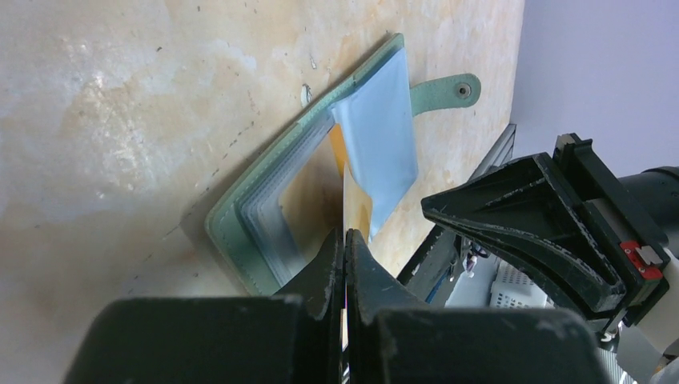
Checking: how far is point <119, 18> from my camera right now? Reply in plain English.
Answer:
Looking through the camera, point <119, 18> is about 85 mm away.
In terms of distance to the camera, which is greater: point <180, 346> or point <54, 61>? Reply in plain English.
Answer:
Ranking point <180, 346> and point <54, 61> by depth, the farther comes out as point <54, 61>.
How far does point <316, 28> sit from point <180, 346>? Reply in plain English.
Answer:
The distance of point <180, 346> from point <316, 28> is about 143 mm.
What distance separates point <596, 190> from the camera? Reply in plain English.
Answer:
Along the camera's viewing axis, point <596, 190> is 189 mm out.
